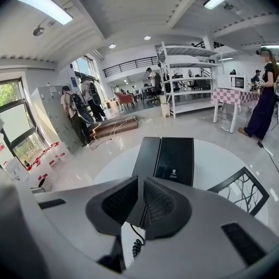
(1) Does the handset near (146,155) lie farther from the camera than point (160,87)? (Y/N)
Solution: N
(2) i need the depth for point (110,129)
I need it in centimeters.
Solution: 226.9 cm
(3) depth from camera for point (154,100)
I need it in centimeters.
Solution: 343.0 cm
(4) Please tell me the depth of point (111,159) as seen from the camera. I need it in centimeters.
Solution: 137.5 cm
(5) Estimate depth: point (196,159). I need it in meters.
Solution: 0.214 m
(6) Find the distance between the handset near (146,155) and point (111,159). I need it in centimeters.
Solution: 133.5 cm
